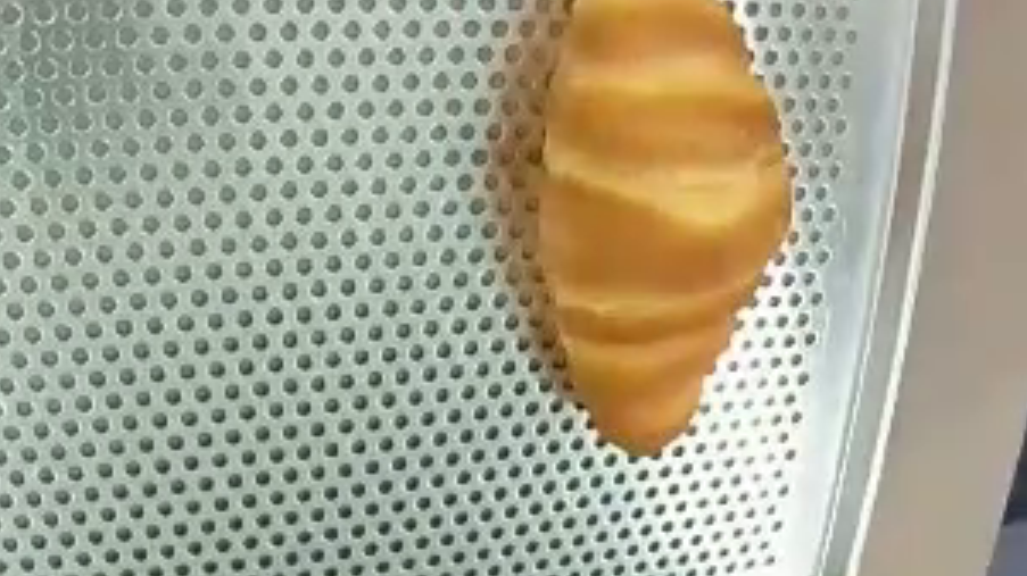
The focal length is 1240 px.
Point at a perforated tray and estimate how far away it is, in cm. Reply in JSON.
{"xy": [15, 46], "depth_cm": 29.2}
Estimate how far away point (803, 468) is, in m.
0.40
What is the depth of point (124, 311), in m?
0.32
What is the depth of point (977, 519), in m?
0.43
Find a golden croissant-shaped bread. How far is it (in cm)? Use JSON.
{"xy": [667, 189], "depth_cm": 29.3}
